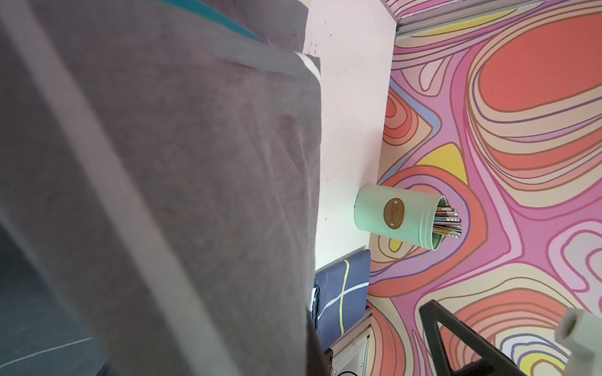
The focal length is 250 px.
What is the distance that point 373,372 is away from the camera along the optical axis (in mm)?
725

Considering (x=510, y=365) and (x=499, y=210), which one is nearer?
(x=510, y=365)

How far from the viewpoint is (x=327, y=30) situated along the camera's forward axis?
410mm

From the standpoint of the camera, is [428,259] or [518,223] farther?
[428,259]

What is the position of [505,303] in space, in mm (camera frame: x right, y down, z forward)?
(413, 217, 545)

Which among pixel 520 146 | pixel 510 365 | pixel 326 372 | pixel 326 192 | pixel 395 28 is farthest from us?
pixel 395 28

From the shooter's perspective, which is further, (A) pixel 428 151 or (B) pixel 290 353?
(A) pixel 428 151

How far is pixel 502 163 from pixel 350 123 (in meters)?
0.333

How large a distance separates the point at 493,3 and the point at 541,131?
0.928 ft

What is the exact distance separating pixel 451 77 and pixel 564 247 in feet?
1.271

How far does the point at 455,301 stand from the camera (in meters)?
0.600

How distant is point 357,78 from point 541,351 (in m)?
0.601

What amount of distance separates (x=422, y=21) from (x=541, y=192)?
1.478ft

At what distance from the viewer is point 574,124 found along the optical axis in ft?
1.593

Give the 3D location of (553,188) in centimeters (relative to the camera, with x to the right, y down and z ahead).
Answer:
(47.5, -0.1, 50.1)

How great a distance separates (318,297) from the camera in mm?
475

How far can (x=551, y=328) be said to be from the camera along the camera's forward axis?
0.506 metres

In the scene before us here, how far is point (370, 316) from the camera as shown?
0.721 m

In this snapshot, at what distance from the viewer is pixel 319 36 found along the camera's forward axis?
39.6cm

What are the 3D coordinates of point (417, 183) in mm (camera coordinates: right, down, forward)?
(294, -12, 654)

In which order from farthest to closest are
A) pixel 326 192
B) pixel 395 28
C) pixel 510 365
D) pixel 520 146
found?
1. pixel 395 28
2. pixel 520 146
3. pixel 326 192
4. pixel 510 365

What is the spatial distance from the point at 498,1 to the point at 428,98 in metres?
0.220

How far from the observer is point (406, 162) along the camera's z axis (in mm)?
671
